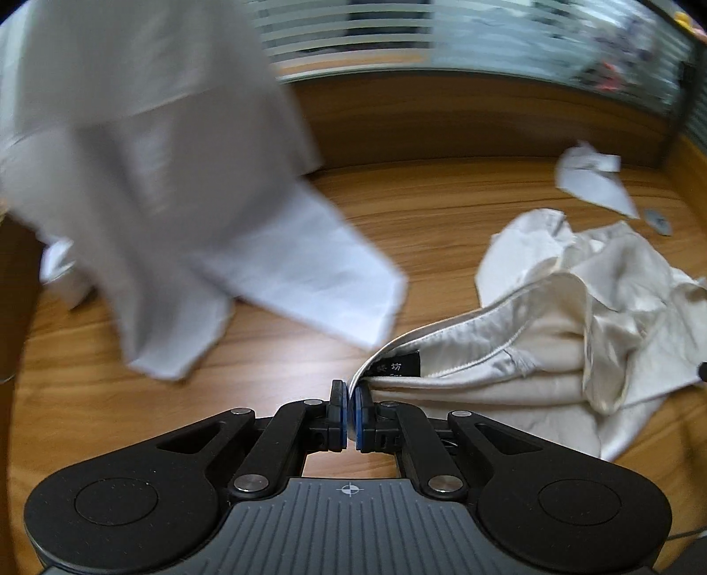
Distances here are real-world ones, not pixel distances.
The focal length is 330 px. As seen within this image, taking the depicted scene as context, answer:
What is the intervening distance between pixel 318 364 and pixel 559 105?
482 mm

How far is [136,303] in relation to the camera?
0.289 meters

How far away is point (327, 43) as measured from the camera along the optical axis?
267 mm

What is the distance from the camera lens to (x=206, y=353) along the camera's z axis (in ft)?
0.950

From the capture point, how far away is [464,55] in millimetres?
294

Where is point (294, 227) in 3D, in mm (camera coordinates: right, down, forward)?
(-64, -78, 338)

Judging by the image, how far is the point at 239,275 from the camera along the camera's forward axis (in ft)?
1.027

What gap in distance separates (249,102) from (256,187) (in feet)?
0.317

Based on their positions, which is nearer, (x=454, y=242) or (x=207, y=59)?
(x=207, y=59)

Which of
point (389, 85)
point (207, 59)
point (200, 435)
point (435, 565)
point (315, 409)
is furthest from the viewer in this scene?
point (389, 85)

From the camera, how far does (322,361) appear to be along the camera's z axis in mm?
280

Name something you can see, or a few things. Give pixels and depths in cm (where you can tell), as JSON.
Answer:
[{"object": "white garment", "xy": [146, 177], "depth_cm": 24.4}, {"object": "black label", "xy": [398, 365]}, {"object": "cream shirt", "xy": [553, 327]}]

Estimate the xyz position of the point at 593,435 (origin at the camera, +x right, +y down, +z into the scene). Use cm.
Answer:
(18.5, 10.4, 19.0)

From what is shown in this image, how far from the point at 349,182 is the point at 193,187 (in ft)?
0.607

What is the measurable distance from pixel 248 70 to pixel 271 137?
8.4 cm

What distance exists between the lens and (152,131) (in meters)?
0.225

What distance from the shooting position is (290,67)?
28.4 cm

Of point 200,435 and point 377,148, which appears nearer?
point 200,435
